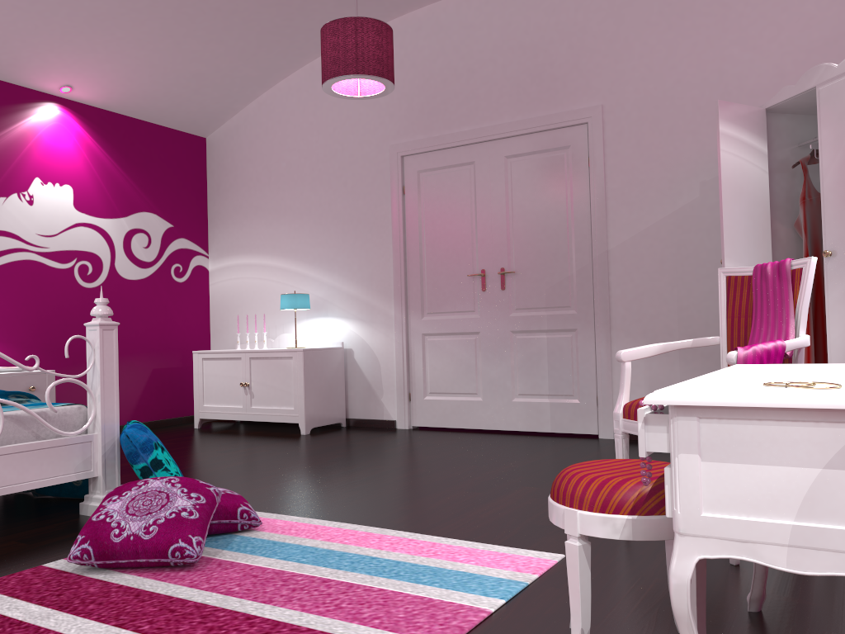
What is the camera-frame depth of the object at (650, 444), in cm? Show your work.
Edges: (641, 401), (644, 487)
True span parallel to the image plane ≈ 14.0 cm
Apparent span = √((644 - 641)² + (487 - 401)²) = 86 px
Focal length ≈ 730 px
Distance = focal length · true span / apparent span = 730 · 14.0 / 86 = 118.8 cm
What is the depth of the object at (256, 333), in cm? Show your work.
Edges: (255, 314), (255, 349)
True span parallel to the image plane ≈ 28.0 cm
Apparent span = 349 - 314 = 35 px
Distance = focal length · true span / apparent span = 730 · 28.0 / 35 = 584.0 cm
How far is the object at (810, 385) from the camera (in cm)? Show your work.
Edges: (786, 384), (841, 386)
True span parallel to the image plane ≈ 8.1 cm
Apparent span = √((841 - 786)² + (386 - 384)²) = 55 px
Distance = focal length · true span / apparent span = 730 · 8.1 / 55 = 107.5 cm
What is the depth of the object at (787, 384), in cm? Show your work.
Edges: (763, 384), (815, 385)
True span parallel to the image plane ≈ 8.0 cm
Apparent span = √((815 - 763)² + (385 - 384)²) = 52 px
Distance = focal length · true span / apparent span = 730 · 8.0 / 52 = 112.3 cm
